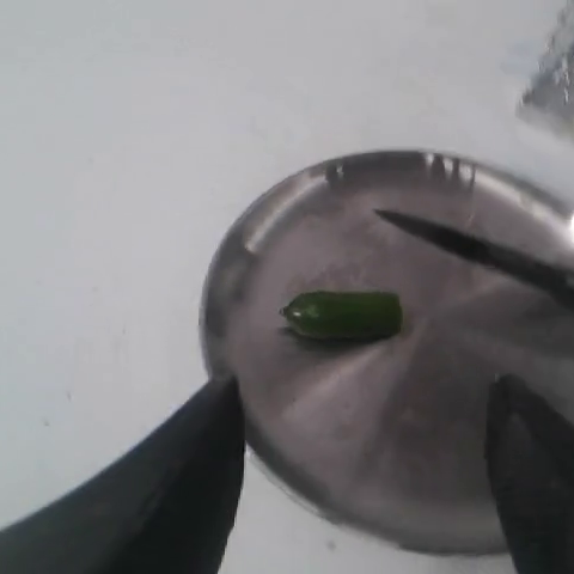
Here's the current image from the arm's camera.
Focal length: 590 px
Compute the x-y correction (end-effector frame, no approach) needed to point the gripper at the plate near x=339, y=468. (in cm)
1.1 cm left and 11.8 cm down

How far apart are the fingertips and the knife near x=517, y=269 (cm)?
25.7 cm

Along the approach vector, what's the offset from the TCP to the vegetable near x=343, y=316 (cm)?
17.4 cm

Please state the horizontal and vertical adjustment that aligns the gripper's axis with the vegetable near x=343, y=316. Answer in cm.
1.0 cm left and 6.2 cm down

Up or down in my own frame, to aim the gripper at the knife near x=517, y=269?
down

